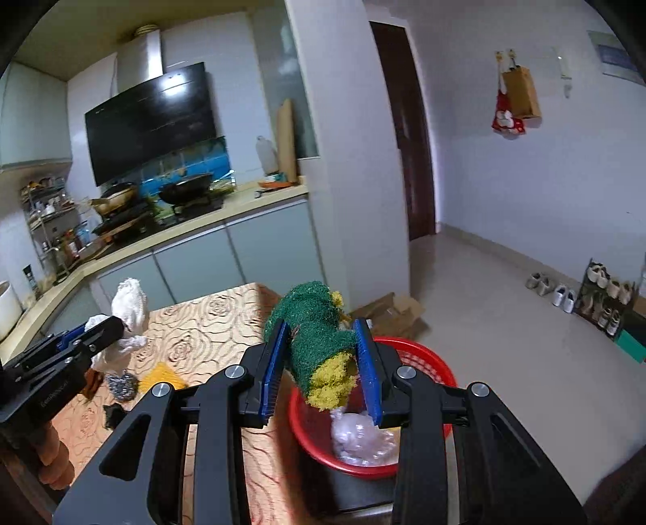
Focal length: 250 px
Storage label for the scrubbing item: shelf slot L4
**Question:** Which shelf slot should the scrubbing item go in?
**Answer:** The scrubbing item should go in shelf slot L4.

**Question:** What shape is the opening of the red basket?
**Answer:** Round

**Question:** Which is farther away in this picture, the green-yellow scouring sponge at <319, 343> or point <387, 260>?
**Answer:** point <387, 260>

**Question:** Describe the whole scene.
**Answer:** A gripper holds a green and yellow item above a red basket, next to a table with a patterned cloth. Behind it is a kitchen counter with blue-grey cabinets, cookware and a range hood. On the right, a pale-floored area has shoes along the wall and a dark door.

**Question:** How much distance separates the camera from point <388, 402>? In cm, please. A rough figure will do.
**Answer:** approx. 6 cm

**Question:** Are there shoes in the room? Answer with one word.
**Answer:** Yes

